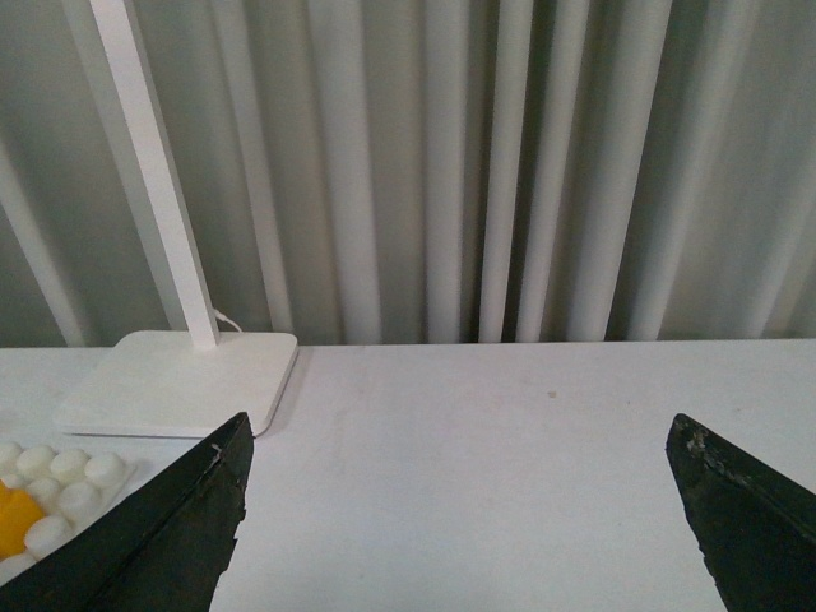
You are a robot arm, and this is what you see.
The move that takes the tool tip to the yellow block located at <21, 510>, in its own frame, is 0.284 m left, 0.232 m down and 0.163 m forward.
